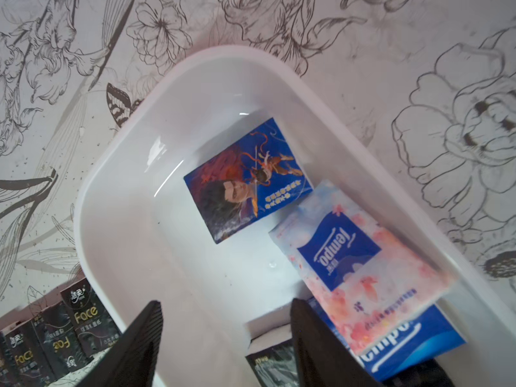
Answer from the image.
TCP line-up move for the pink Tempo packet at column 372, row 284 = Right: 7.2 cm / up: 0.0 cm.
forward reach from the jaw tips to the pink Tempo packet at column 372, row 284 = 1.5 cm.
